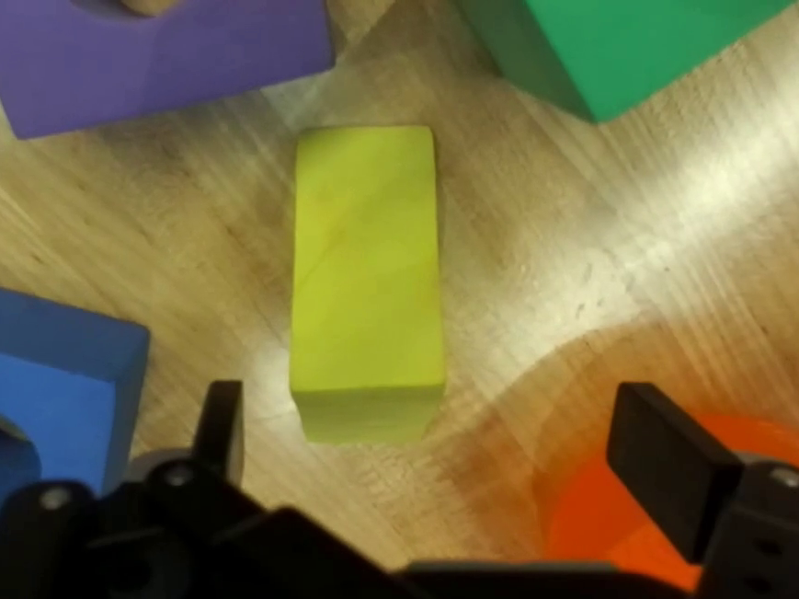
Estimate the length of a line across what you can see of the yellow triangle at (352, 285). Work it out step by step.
Actual size: about 3.7 cm
Opposite edges: (292, 285), (439, 285)
Apparent size = 439 - 292 = 147 px
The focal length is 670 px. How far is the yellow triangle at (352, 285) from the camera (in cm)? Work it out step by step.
Distance = focal length * actual size / apparent size = 670 * 3.7 / 147 = 16.9 cm
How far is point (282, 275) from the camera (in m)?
0.210
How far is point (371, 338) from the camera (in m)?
0.164
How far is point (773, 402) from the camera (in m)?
0.215
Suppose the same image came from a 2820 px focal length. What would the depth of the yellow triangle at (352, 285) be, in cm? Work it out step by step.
Distance = focal length * actual size / apparent size = 2820 * 3.7 / 147 = 71.0 cm
